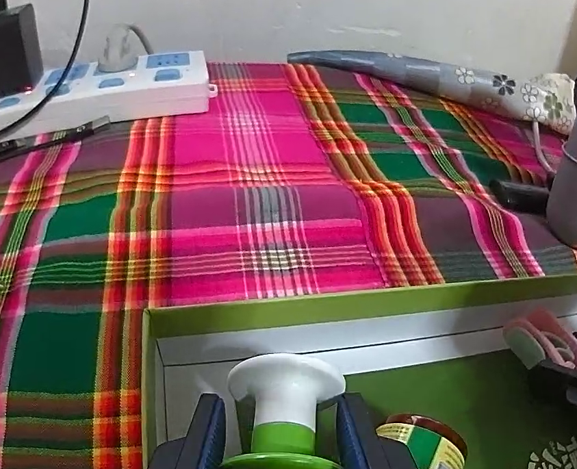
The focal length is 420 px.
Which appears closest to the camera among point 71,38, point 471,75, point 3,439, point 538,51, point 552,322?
point 3,439

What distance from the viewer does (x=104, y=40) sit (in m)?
0.417

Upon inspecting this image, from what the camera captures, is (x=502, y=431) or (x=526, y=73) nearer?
(x=502, y=431)

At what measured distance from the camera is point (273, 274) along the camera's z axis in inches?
7.33

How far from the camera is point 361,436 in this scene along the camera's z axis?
0.295 feet

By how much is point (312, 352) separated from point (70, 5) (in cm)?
45.2

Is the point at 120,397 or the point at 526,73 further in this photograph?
the point at 526,73

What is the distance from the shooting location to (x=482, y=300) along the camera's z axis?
15.5 cm

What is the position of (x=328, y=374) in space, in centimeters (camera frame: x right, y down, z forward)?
(1.1, 3.7, 10.8)

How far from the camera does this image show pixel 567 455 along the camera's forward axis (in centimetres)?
13.0

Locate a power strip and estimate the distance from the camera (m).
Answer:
(61, 103), 0.256 m

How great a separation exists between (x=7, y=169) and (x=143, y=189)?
0.108 metres

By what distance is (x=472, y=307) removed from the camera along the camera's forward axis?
0.157 meters

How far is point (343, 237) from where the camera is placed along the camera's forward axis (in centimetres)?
20.7

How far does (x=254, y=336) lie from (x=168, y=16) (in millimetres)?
422

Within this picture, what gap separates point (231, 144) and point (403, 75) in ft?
0.653

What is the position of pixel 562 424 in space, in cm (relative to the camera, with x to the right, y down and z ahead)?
(12.0, 7.7, 14.1)

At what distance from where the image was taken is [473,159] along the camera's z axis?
0.960 ft
